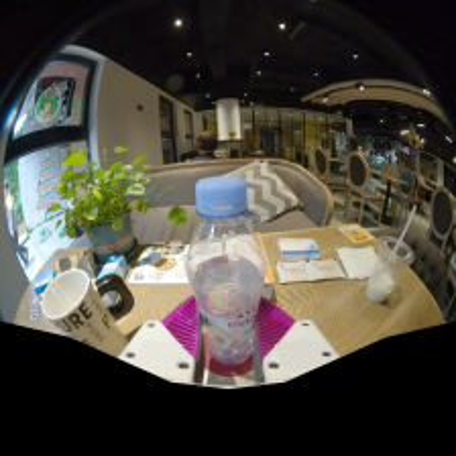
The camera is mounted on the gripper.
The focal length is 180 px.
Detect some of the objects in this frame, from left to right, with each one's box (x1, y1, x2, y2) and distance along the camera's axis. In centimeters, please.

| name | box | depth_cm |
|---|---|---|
| green potted plant | [49, 151, 187, 263] | 29.3 |
| blue and white tissue pack | [98, 254, 128, 279] | 31.4 |
| printed paper menu | [128, 244, 189, 283] | 38.9 |
| gray zigzag pillow | [228, 161, 301, 222] | 111.3 |
| blue and white tissue pack | [277, 238, 322, 263] | 37.5 |
| wooden chair | [314, 149, 348, 191] | 242.8 |
| white napkin | [336, 246, 377, 279] | 33.3 |
| yellow card | [340, 226, 373, 242] | 46.6 |
| wooden chair | [344, 153, 385, 226] | 174.6 |

